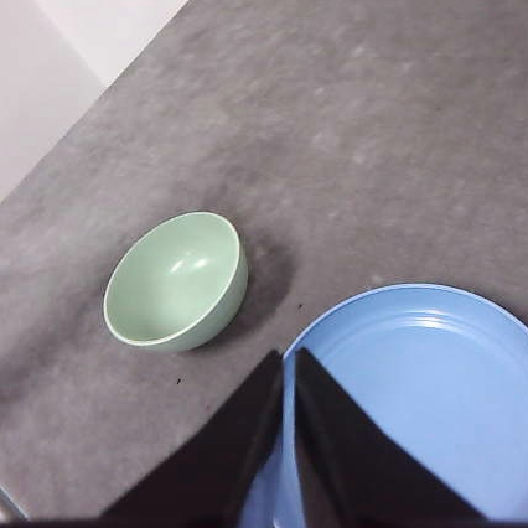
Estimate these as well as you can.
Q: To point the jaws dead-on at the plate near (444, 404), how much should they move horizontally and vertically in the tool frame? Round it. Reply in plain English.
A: It's 10 centimeters to the right and 17 centimeters down.
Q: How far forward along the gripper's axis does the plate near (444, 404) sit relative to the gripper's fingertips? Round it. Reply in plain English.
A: That'd be 20 centimeters.
